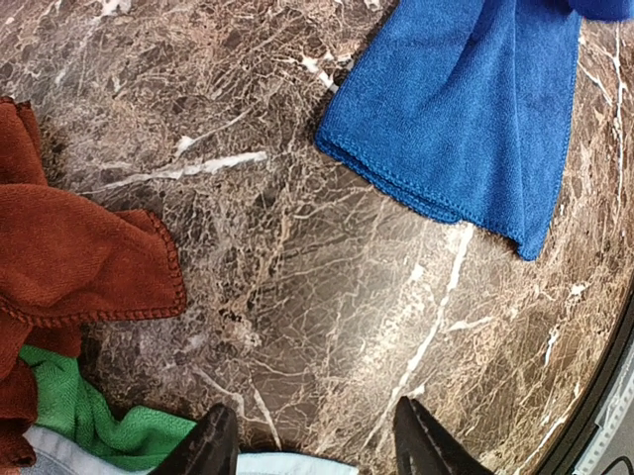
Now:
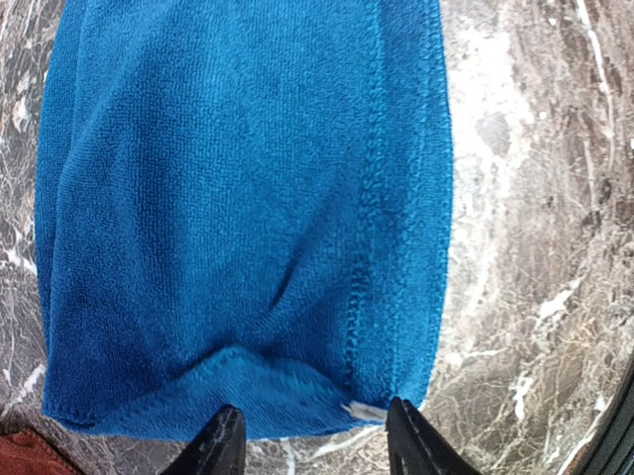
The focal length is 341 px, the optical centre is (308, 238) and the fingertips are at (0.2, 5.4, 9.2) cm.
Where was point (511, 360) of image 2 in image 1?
[555, 311]
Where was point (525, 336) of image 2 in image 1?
[563, 299]
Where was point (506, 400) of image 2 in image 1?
[545, 340]
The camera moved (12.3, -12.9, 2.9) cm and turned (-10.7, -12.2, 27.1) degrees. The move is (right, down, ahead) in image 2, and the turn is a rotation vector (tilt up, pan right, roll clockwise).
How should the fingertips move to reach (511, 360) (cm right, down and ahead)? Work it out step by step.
Match in image 1: (555, 311)
Lens distortion: too large to triangulate
Depth ≈ 12.4 cm
Right of the camera ≈ 8.9 cm
Down from the camera ≈ 5.3 cm
Offset = (right, down, depth) - fingertips = (8.9, 5.3, 12.4) - (0.2, 5.4, 9.2) = (8.7, -0.1, 3.2) cm
Between the fingers? no
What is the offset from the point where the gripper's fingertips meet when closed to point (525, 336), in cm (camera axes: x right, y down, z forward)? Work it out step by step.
Match in image 1: (563, 299)
Lens distortion: too large to triangulate
Depth ≈ 12.2 cm
Right of the camera ≈ 9.4 cm
Down from the camera ≈ 4.2 cm
Offset = (right, down, depth) - fingertips = (9.4, 4.2, 12.2) - (0.2, 5.4, 9.2) = (9.2, -1.2, 3.0) cm
Between the fingers? no
